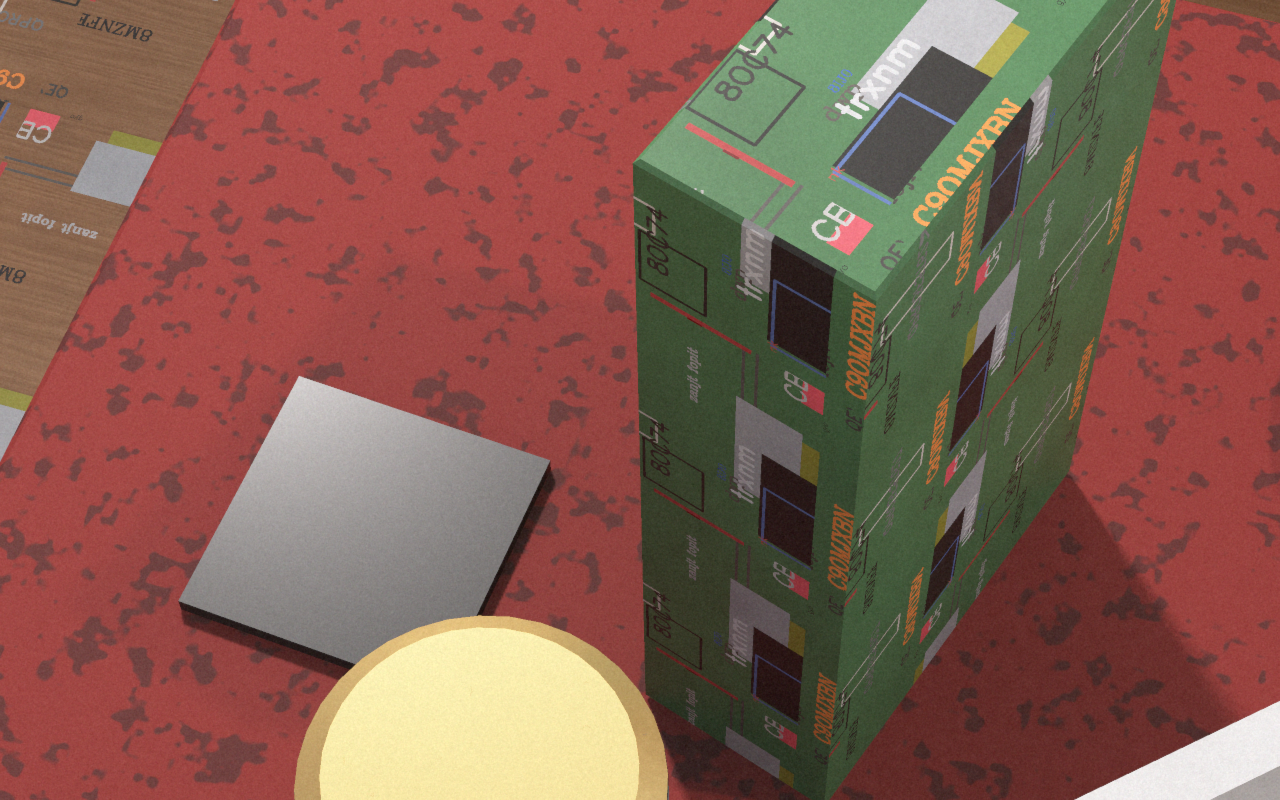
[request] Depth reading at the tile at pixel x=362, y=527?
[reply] 57.5 centimetres
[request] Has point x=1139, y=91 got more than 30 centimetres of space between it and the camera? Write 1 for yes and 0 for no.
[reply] 1
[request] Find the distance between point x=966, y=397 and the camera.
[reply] 47.3 centimetres
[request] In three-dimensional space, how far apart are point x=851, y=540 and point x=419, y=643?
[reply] 7.8 centimetres
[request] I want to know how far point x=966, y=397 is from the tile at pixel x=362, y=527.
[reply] 15.1 centimetres
